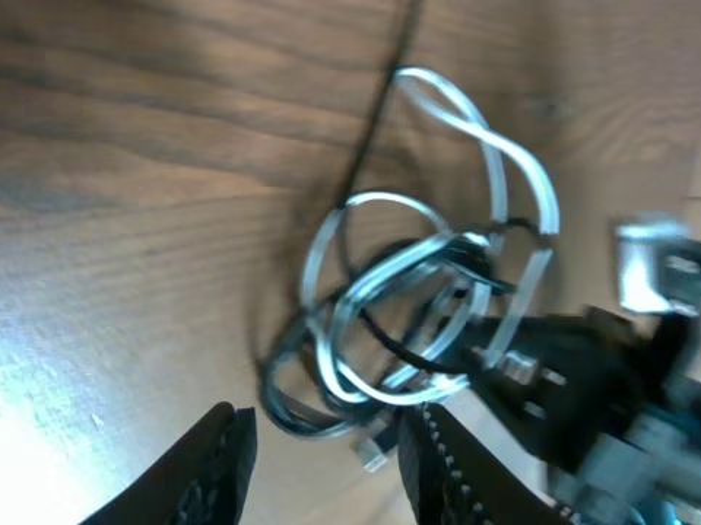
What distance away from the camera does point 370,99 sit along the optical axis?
224mm

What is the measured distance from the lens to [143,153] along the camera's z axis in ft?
0.508

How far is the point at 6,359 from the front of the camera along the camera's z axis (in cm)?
13.7

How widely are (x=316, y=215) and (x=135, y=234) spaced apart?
0.081 metres

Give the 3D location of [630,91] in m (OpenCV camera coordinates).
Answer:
(0.270, -0.166, 0.468)

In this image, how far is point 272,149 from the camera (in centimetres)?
19.0

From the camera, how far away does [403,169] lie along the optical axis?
0.251m

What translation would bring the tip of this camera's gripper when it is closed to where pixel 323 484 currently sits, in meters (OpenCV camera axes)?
(-0.009, 0.085, 0.158)

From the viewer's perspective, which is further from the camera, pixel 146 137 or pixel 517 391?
pixel 517 391

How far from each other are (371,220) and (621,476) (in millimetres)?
157

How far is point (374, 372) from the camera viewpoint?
0.869 ft

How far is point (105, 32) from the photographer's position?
14.0cm

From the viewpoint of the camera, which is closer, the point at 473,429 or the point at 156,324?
the point at 156,324

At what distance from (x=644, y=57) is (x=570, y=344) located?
39.3 cm

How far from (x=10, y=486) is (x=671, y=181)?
0.751 metres

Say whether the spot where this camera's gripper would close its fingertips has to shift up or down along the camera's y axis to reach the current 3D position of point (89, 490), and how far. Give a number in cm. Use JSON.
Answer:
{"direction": "down", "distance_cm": 4.7}

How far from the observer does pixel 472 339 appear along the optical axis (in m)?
0.250

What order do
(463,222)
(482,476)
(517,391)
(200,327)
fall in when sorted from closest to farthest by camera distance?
(482,476) → (200,327) → (517,391) → (463,222)

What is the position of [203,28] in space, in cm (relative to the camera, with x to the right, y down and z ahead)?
(-5.1, -8.1, 16.1)

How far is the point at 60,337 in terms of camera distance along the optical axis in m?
0.147

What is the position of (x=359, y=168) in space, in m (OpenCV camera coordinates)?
(0.004, -0.045, 0.228)

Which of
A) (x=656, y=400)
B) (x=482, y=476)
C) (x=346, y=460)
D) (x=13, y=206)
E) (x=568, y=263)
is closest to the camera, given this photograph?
(x=482, y=476)

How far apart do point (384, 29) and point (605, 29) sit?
276 millimetres

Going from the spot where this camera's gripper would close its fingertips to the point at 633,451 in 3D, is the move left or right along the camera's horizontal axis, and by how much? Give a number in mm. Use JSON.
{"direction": "right", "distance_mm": 125}

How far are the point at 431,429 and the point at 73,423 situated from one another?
0.134 meters

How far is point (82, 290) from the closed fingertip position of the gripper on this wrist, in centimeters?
10.0

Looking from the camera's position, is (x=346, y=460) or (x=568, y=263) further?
(x=568, y=263)
